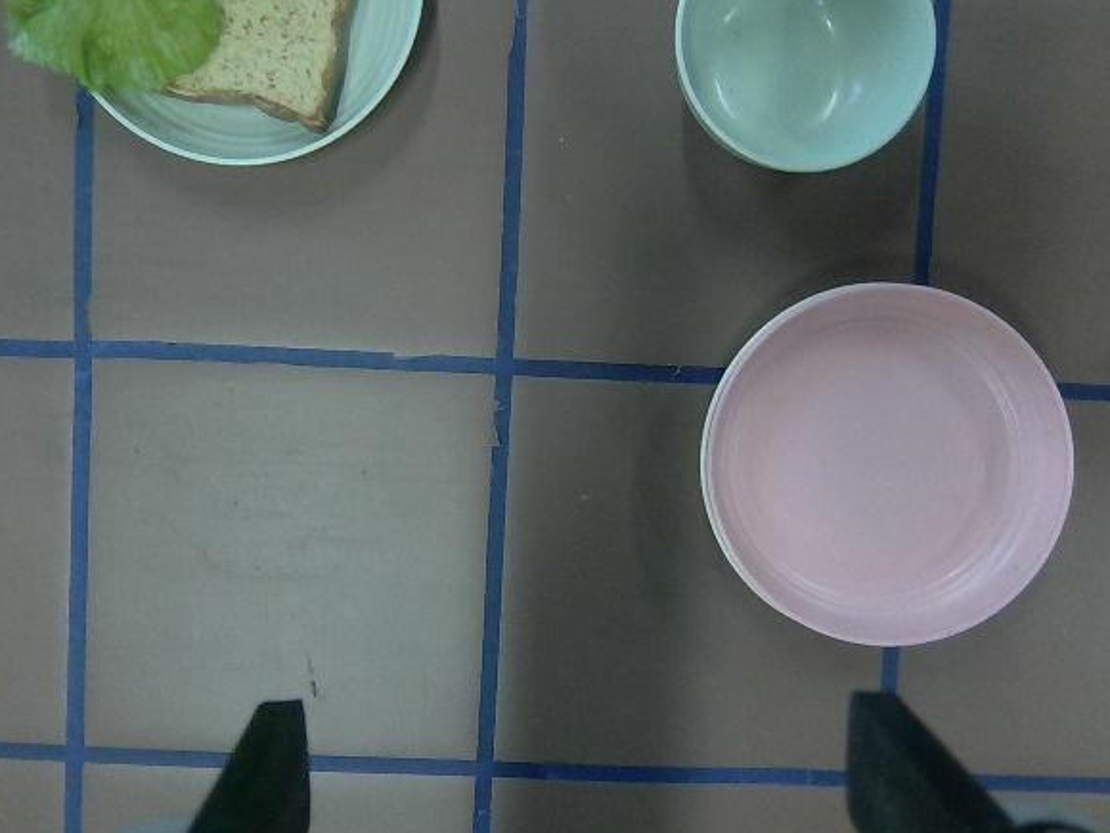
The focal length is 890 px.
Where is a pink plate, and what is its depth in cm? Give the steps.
Position in the image: (887, 441)
Endpoints: (703, 464), (1072, 464)
Span in the image = 1072 - 703 = 369 px
Actual span ≈ 20.5 cm
Distance = focal length · actual span / span in the image = 890 · 20.5 / 369 = 49.4 cm
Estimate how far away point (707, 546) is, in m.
0.522
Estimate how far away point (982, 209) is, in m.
0.515
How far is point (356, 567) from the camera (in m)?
0.516
